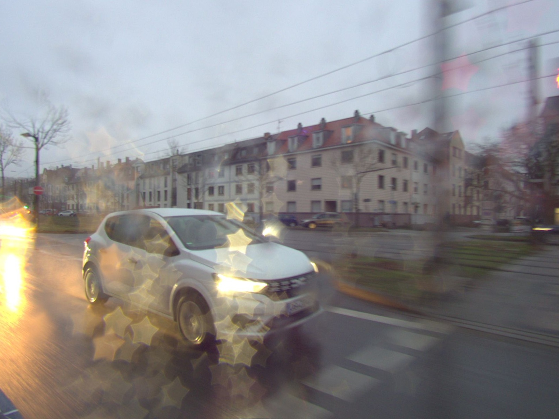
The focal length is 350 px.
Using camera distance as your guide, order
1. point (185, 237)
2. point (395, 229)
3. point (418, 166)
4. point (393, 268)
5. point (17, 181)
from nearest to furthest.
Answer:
point (185, 237) < point (393, 268) < point (17, 181) < point (395, 229) < point (418, 166)

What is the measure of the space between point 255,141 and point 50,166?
40.9 m

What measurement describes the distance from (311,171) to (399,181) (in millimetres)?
11442

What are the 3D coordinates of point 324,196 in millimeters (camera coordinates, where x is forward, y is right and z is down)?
(45738, 5802, -1673)

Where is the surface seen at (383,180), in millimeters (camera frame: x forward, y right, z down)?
(43556, 12691, -3477)

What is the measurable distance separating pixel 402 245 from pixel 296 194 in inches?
1338

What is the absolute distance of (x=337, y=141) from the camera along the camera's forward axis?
4577 cm

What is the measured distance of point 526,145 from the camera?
14.8 m

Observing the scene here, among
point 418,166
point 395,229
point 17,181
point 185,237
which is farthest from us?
point 418,166

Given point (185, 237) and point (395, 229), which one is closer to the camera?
point (185, 237)

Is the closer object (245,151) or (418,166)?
(418,166)

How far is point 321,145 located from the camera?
152 feet

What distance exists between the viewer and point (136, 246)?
4594 mm

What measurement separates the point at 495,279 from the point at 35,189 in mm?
25536

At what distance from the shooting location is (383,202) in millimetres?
43252

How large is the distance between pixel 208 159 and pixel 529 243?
5734 cm

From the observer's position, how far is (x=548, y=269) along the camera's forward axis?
8.70 meters

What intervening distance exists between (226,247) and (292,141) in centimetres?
4743

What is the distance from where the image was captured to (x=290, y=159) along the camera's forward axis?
1953 inches

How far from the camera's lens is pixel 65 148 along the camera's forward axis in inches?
904

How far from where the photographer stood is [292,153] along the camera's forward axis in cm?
5061

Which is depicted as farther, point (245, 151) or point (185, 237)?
point (245, 151)

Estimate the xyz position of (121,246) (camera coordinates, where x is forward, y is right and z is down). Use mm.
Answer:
(4810, -2232, 511)
